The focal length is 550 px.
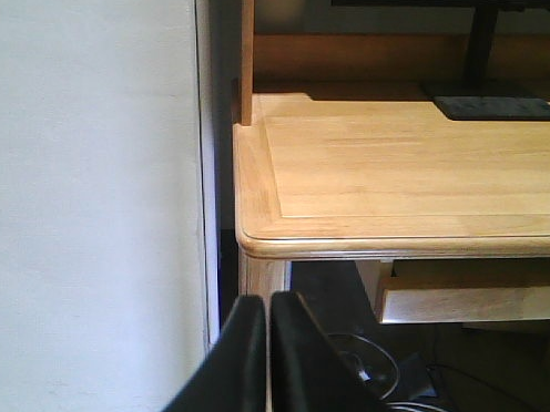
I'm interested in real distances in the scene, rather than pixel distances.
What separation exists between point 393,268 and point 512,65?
0.599 metres

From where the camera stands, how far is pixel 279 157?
67.8 cm

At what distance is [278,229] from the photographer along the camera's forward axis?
1.759 ft

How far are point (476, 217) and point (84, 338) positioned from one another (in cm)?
65.9

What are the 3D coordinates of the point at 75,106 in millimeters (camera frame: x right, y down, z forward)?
(-264, -132, 727)

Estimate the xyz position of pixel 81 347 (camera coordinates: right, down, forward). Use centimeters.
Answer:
(-32.3, 23.7, 92.5)

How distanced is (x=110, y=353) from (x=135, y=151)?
0.379 meters

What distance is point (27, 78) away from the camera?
70.2 cm

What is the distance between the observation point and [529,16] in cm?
98.8

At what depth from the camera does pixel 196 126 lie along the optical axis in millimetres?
756

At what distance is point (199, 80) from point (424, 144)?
0.308 metres

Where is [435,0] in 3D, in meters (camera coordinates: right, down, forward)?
(0.228, -0.293, 0.789)

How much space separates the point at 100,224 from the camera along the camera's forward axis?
0.818 meters

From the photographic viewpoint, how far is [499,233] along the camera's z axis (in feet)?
1.781

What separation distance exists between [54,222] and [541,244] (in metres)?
0.639

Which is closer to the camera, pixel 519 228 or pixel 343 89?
pixel 519 228

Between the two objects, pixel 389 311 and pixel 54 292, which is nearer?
pixel 389 311

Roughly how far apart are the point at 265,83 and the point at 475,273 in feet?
1.676

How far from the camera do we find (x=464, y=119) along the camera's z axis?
0.805 metres

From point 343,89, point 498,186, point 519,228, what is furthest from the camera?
point 343,89

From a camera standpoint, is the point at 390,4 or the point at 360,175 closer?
the point at 360,175

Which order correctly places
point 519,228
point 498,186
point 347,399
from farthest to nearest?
point 498,186 → point 519,228 → point 347,399

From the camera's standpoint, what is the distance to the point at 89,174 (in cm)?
77.7
